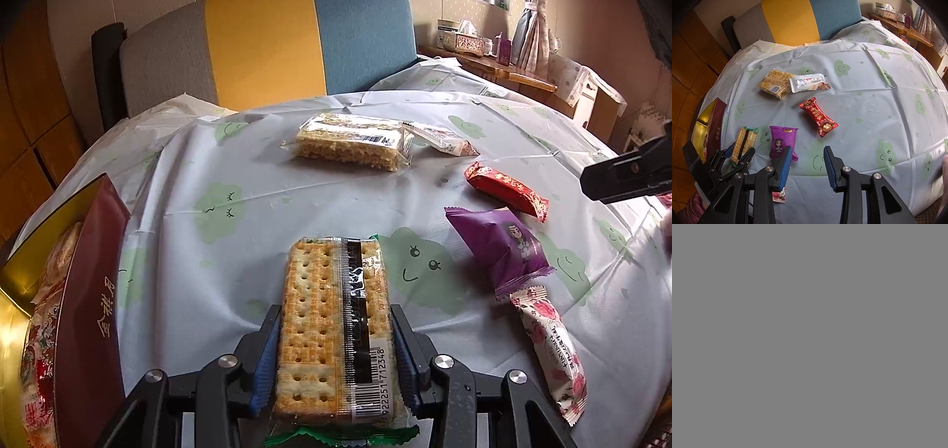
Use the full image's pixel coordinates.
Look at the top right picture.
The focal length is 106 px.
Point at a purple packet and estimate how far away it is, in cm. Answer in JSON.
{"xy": [782, 141], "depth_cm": 17.4}
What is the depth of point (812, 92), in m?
0.237
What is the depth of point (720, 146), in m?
0.247
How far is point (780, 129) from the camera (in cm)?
18.9
